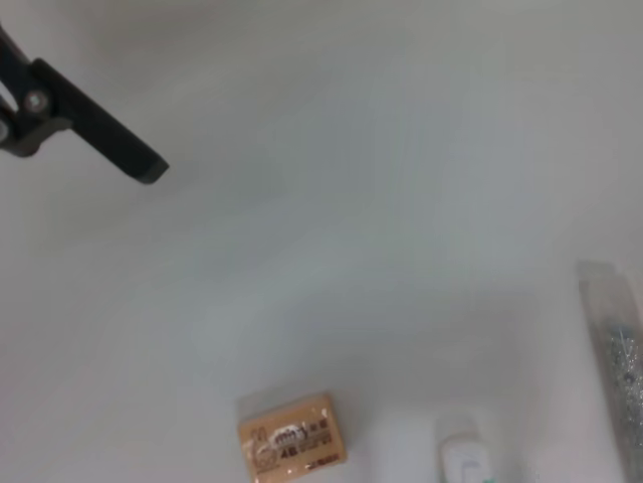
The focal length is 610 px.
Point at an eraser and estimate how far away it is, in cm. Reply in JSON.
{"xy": [292, 440], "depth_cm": 19.9}
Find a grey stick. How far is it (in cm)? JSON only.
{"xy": [615, 352], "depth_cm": 21.1}
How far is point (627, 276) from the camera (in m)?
0.217
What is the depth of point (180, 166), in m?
0.223
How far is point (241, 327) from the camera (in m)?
0.215
